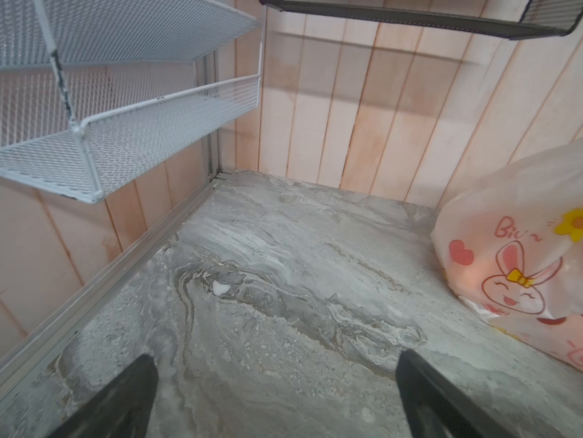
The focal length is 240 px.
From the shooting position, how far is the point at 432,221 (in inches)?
17.48

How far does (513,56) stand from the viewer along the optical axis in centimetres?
37.9

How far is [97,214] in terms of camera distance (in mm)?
308

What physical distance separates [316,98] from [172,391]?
0.43m

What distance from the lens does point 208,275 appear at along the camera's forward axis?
0.29 metres

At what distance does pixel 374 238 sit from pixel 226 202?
0.813 feet

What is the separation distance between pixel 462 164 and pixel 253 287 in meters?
0.43

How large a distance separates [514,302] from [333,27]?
406 mm

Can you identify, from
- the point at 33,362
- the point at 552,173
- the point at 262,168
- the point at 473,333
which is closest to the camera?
the point at 33,362

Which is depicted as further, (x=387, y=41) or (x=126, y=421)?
(x=387, y=41)

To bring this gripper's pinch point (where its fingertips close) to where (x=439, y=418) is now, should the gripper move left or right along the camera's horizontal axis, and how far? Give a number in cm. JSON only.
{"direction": "right", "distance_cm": 4.7}

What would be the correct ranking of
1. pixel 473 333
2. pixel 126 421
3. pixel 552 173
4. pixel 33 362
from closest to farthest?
pixel 126 421 < pixel 33 362 < pixel 552 173 < pixel 473 333

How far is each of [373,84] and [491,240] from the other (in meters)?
0.28

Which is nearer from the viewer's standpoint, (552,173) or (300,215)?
(552,173)

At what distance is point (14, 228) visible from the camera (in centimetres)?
22.7

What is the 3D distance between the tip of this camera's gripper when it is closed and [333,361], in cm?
15.8

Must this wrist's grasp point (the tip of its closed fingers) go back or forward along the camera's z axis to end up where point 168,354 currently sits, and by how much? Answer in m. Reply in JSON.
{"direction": "forward", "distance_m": 0.116}

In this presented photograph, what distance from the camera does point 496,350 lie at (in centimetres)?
26.0

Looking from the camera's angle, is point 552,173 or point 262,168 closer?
point 552,173

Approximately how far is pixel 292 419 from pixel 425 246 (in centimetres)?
30.0

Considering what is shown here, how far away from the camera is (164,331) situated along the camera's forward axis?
226 mm

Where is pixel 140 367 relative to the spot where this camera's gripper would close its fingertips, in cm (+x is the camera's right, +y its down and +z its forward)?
(-4.8, -0.4, -1.2)

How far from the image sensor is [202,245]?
0.33 metres

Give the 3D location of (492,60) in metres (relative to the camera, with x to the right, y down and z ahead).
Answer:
(0.296, -0.218, 0.383)

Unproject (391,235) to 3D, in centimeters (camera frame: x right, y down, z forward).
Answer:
(15.7, 2.6, 39.5)

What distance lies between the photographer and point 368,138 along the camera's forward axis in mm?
456

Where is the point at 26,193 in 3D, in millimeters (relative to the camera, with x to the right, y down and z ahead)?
(-265, -24, 230)
